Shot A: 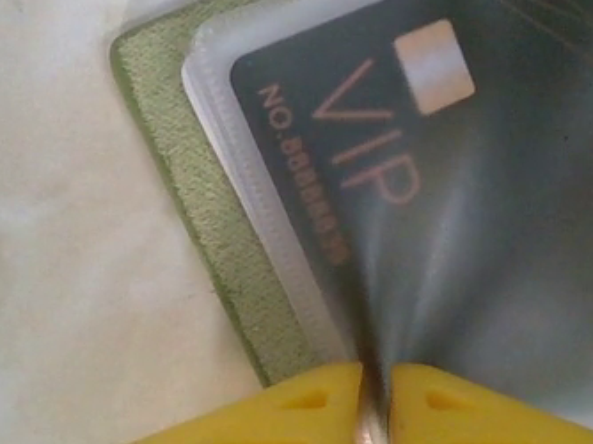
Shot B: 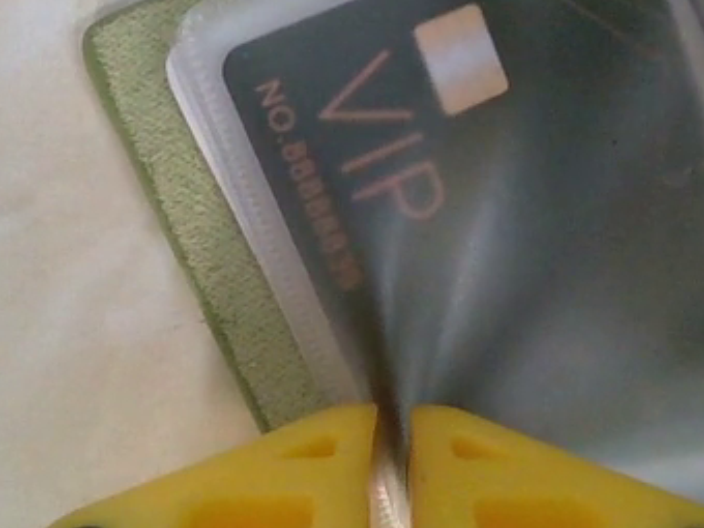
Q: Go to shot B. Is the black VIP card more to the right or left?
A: Right
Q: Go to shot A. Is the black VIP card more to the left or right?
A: Right
